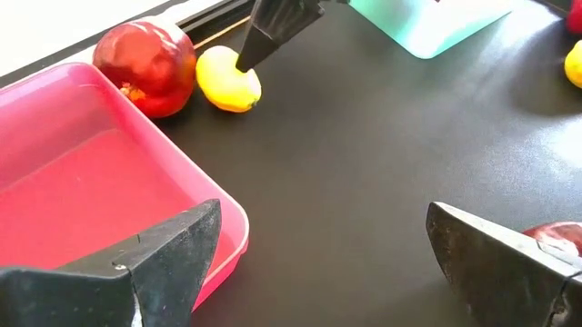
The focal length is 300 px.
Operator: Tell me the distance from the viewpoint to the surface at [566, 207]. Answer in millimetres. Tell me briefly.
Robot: Roughly 263 millimeters.
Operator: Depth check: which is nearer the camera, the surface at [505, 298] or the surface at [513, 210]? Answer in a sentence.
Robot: The surface at [505, 298] is nearer the lens.
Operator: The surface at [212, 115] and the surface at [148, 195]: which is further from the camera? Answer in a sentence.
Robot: It would be the surface at [212, 115].
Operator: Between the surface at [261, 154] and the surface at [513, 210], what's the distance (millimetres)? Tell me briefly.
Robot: About 226 millimeters apart.
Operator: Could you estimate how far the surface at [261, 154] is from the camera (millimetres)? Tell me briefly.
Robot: 256 millimeters or so.
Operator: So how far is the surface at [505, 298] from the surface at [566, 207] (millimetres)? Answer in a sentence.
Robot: They're about 275 millimeters apart.
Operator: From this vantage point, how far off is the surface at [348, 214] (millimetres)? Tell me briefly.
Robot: About 237 millimeters from the camera.
